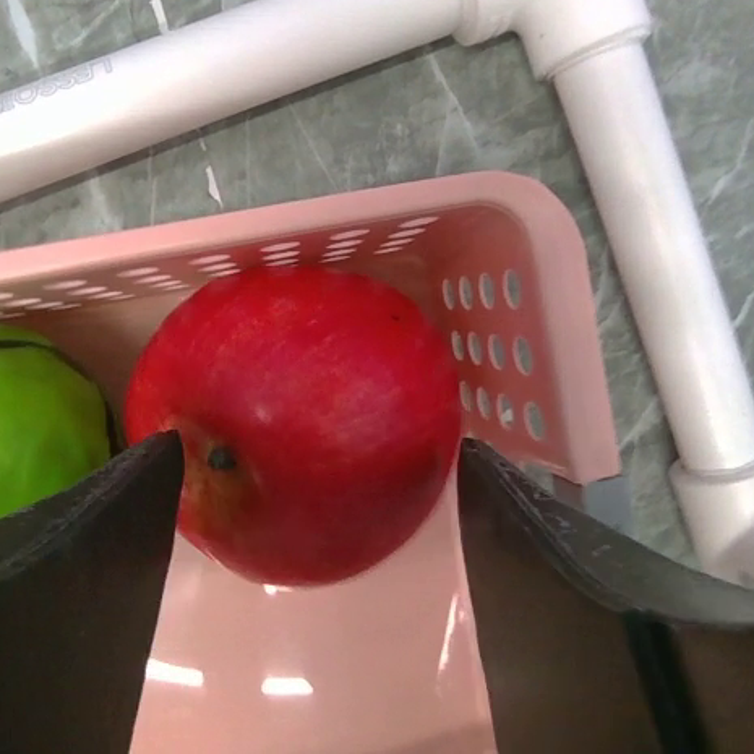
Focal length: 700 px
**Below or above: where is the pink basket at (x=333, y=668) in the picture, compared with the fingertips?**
Below

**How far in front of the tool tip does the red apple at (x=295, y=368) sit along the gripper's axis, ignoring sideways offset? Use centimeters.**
Approximately 0.9 cm

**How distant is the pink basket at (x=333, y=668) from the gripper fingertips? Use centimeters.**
Approximately 10.9 cm

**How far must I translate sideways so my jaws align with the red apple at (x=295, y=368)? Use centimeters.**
0.5 cm to the left

